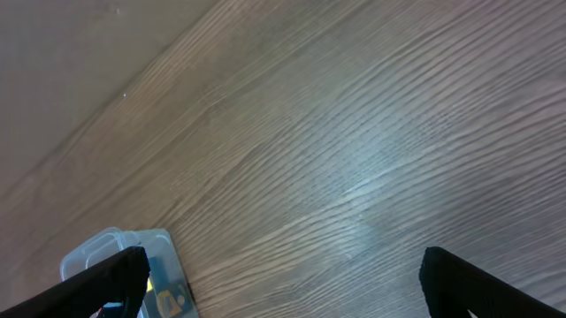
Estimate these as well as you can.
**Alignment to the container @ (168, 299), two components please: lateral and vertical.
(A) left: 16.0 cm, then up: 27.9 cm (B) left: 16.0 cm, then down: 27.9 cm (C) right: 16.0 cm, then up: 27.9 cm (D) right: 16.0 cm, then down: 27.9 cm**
(B)

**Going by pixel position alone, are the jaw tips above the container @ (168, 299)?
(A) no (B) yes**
(B)

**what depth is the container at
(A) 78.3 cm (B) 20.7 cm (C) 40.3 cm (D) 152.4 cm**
(C)

